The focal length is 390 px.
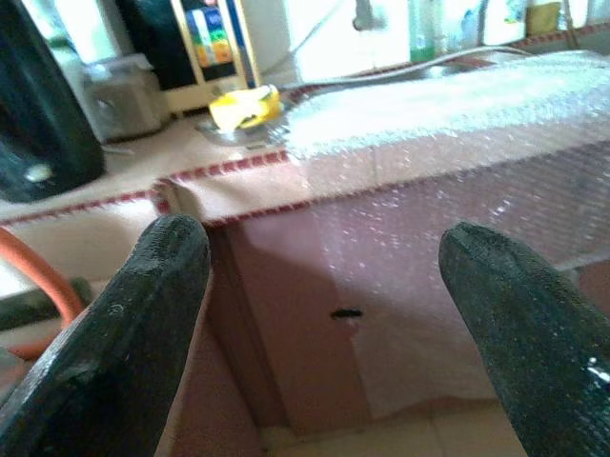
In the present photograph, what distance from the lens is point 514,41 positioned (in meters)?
0.937

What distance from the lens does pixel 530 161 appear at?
517 mm

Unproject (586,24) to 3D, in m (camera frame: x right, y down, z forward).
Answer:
(0.680, -0.497, 0.943)

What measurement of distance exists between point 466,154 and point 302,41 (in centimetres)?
62.6

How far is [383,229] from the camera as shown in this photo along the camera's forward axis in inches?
22.13

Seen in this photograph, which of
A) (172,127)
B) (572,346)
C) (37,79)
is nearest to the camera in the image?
(572,346)

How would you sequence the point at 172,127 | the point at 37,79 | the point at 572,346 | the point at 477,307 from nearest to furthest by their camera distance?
1. the point at 572,346
2. the point at 477,307
3. the point at 37,79
4. the point at 172,127

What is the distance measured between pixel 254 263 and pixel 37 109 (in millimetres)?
374

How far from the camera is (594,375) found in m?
0.056

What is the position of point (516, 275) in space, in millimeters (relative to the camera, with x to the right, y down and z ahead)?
(39, 9, 73)

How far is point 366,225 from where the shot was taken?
55.8 cm

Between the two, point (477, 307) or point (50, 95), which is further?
point (50, 95)

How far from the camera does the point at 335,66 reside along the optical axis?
3.269 feet

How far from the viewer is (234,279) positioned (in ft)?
2.199

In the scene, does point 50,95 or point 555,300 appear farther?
point 50,95

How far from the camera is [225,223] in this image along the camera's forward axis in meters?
0.562

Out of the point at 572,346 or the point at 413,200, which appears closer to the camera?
the point at 572,346

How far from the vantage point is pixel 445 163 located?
1.678 feet

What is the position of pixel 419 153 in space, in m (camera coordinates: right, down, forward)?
(0.145, -0.096, 0.504)

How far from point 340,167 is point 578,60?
402 millimetres

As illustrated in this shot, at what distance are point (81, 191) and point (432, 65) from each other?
0.792 meters

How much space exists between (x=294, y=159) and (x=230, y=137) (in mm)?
136

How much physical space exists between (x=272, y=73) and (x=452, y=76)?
1.731ft
